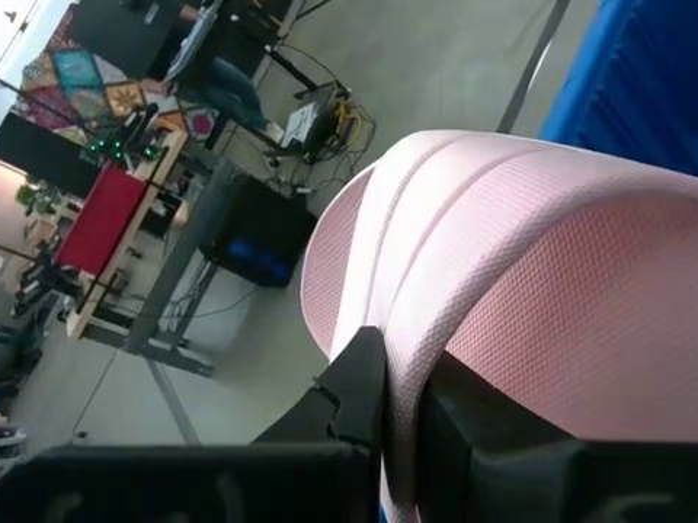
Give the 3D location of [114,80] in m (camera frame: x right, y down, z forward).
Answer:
(-2.002, -1.541, 3.977)

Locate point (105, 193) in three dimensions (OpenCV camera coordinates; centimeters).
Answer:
(-120.7, -33.4, 231.1)

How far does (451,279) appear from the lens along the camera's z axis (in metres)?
0.08

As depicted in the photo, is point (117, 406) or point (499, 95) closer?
point (499, 95)

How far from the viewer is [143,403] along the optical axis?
136.63 inches

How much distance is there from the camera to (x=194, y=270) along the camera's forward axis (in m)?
2.81

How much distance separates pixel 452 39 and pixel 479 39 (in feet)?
0.72

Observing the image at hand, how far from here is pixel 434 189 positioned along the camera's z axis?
109mm

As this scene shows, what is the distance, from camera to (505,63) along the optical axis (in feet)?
6.79

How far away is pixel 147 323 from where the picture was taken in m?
2.63

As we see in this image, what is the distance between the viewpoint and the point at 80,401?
4512 mm

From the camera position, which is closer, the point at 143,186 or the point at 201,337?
the point at 143,186

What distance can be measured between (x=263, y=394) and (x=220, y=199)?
103.4 cm

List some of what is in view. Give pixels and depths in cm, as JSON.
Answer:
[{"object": "pink ribbed strap", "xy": [559, 276], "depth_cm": 13.2}]

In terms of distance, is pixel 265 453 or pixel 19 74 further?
pixel 19 74

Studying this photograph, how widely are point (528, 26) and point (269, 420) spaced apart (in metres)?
2.14

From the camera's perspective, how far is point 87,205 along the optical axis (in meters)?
2.28

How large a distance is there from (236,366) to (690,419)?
2.74 m
